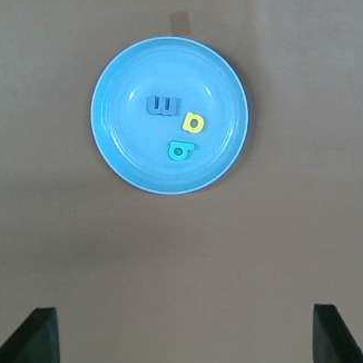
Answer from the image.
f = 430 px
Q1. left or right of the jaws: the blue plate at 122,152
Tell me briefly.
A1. Going by the photo, left.

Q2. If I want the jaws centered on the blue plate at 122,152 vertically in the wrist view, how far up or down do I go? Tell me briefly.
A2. Looks like 2.6 cm up.

